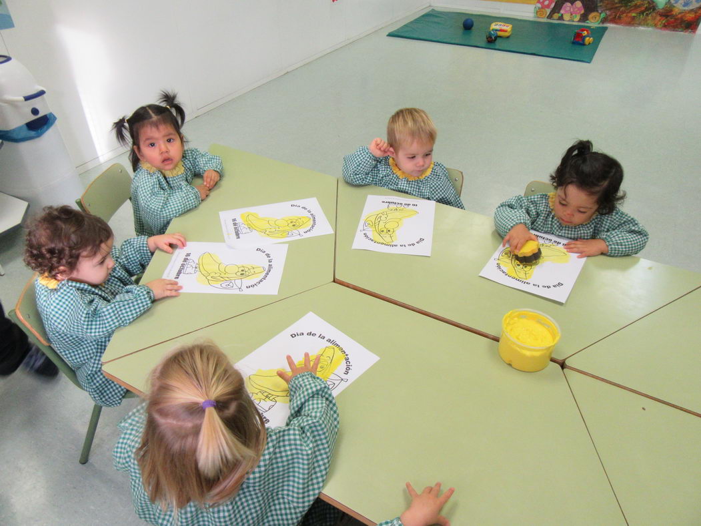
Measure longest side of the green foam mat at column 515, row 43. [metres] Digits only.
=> 1.716
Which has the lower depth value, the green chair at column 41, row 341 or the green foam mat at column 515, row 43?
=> green chair
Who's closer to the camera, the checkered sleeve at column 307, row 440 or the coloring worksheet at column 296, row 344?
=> checkered sleeve
